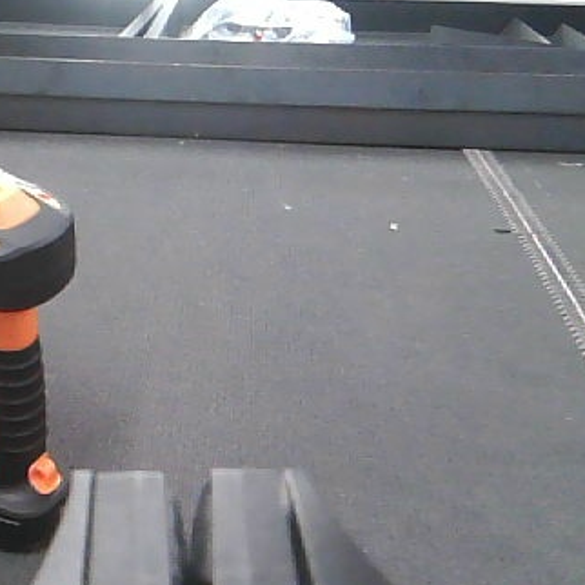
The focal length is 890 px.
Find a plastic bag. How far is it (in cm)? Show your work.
Position in the image: (249, 15)
Endpoints: (206, 12), (348, 17)
Span in the image = √((348 − 206)² + (17 − 12)²) = 142 px
Real span ≈ 25.9 cm
Distance from the camera = focal length × real span / span in the image = 890 × 25.9 / 142 = 162.3 cm
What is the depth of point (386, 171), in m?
0.871
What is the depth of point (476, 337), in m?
0.597
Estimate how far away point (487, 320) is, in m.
0.616
